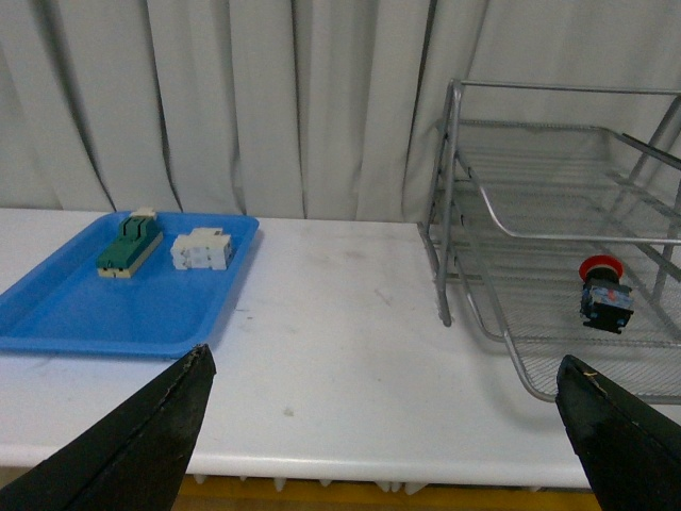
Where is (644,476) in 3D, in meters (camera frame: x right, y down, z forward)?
(0.053, 0.037, 0.074)

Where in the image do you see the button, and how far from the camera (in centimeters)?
[607, 295], 37.4 centimeters

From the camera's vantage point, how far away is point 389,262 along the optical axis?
0.643 metres

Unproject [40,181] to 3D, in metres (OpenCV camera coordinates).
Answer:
(-0.509, -0.137, 0.715)

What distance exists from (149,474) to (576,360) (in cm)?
9.0

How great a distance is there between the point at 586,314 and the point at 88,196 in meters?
0.751

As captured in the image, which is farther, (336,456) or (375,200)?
(375,200)

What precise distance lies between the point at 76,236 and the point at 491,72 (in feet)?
2.134

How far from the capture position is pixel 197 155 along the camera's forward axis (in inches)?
26.65

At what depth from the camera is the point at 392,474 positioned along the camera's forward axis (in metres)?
0.358

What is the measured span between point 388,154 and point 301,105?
0.505ft

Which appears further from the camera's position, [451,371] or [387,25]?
[387,25]

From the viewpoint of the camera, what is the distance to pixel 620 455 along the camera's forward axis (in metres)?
0.079

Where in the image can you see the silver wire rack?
[553,229]

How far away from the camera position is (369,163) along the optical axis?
679 mm

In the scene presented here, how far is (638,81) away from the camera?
60.8 cm

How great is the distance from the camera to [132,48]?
59.2cm

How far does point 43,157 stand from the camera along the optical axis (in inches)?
26.22

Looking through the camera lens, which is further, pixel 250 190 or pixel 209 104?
pixel 250 190
